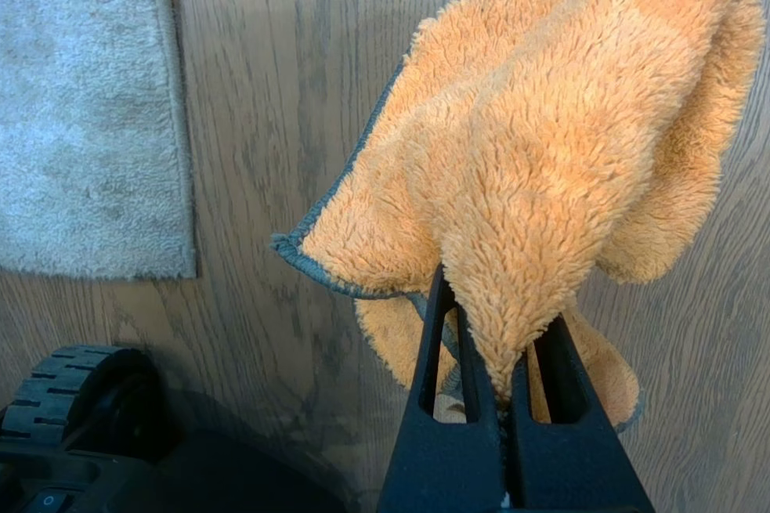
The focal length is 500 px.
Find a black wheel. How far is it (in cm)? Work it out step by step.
Position in the image: (80, 370)
Endpoints: (45, 359), (87, 416)
Size in the image = sqrt((87 - 45)**2 + (416 - 359)**2) = 71 px
True size ~ 6.1 cm
Depth = focal length * true size / size in the image = 500 * 6.1 / 71 = 43.0 cm
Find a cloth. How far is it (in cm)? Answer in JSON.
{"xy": [66, 155], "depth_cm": 41.1}
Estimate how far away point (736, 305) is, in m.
0.46
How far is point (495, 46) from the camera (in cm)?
12.5
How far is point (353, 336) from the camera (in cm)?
48.8
